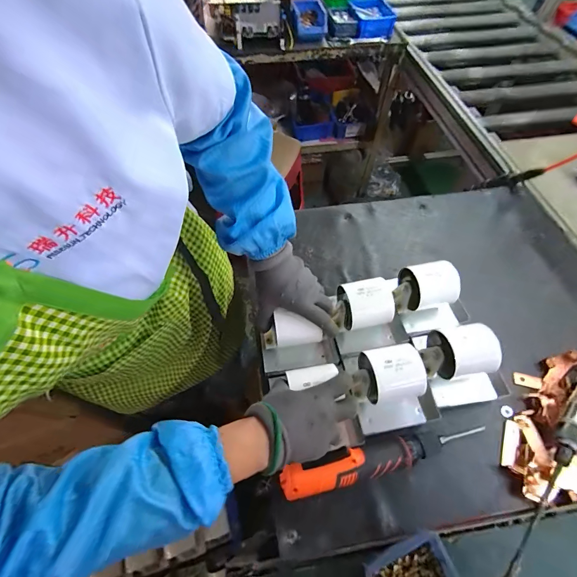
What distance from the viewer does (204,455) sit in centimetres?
28.9

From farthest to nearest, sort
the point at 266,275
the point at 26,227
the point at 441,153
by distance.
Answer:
the point at 441,153, the point at 266,275, the point at 26,227

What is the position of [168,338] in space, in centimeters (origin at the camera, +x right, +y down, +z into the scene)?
(-19.5, 8.1, 50.8)

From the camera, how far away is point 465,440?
1.543 feet

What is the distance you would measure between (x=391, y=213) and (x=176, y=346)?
54.8 cm

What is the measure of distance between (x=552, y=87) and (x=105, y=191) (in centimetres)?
144.3

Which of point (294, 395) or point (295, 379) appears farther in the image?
point (295, 379)

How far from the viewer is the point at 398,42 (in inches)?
48.01

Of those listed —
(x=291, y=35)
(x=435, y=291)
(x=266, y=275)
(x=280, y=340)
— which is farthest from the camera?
(x=291, y=35)

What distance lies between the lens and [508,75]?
1.157 m

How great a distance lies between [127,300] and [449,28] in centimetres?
183.1

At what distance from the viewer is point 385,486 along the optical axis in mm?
443

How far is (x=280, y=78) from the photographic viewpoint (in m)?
1.705

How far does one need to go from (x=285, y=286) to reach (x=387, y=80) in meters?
1.457

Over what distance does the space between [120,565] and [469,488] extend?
917 millimetres

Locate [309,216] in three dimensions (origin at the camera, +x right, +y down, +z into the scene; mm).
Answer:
(49, -168, 726)

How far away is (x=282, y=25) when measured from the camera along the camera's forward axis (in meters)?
1.156

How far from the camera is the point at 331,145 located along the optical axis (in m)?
1.562

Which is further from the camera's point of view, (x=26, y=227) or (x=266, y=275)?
(x=266, y=275)

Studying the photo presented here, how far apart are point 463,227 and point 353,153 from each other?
4.867ft

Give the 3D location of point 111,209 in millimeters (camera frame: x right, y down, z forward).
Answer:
(-107, -47, 188)

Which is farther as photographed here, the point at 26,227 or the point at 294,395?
the point at 294,395

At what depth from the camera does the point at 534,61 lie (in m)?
1.177
